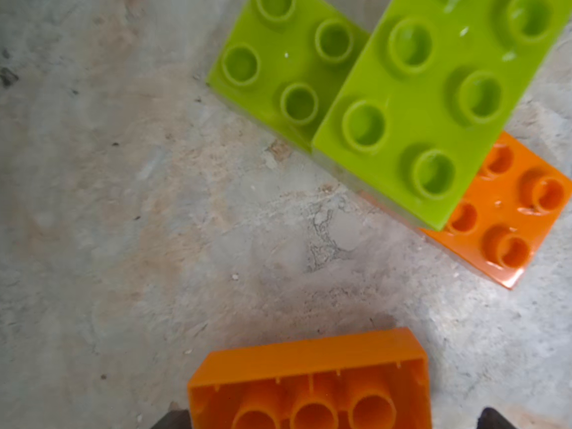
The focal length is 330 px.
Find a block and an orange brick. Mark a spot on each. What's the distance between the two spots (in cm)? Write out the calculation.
Block: at (304, 412), depth ≈ 9.1 cm
Orange brick: at (517, 197), depth ≈ 9.9 cm
Difference in the image plane ≈ 8.4 cm
Depth difference = 9.9 - 9.1 = 0.8 cm
Distance = sqrt(difference in the image plane^2 + depth difference^2) = sqrt(8.4^2 + 0.8^2) = 8.4 cm
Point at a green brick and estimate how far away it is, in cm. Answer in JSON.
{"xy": [291, 49], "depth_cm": 8.7}
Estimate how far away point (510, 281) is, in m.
0.099
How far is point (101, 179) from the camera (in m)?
0.099
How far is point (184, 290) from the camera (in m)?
0.103
